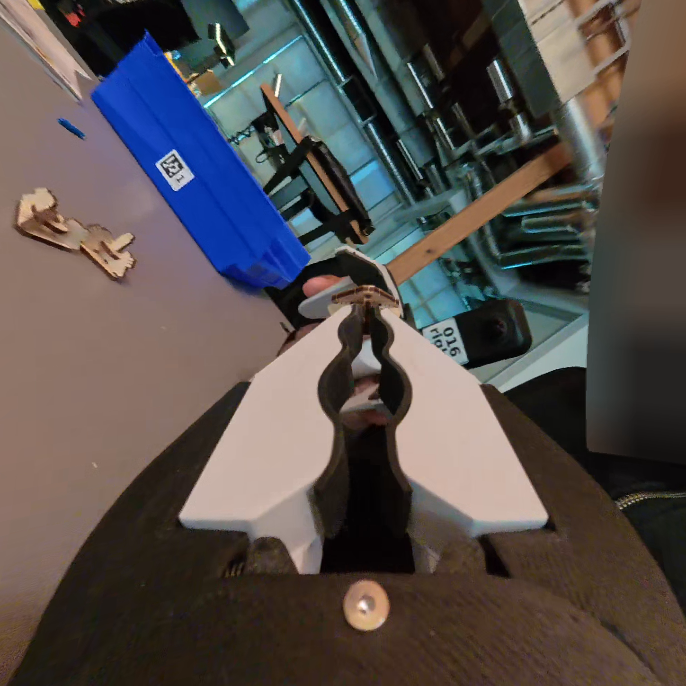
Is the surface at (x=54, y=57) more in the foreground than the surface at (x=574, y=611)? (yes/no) No.
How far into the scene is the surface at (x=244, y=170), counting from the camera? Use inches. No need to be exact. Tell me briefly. The estimated depth of the surface at (x=244, y=170) from the camera is 18 in.
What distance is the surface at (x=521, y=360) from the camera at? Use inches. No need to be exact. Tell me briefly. Measured from the camera, the surface at (x=521, y=360) is 125 in away.
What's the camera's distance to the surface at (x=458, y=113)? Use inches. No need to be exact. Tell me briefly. The z-distance from the camera to the surface at (x=458, y=113) is 160 in.
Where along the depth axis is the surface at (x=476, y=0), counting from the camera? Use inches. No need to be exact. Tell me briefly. Seen from the camera, the surface at (x=476, y=0) lies at a depth of 124 in.
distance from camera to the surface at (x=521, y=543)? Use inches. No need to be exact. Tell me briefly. From where the picture was taken, the surface at (x=521, y=543) is about 2 in away.
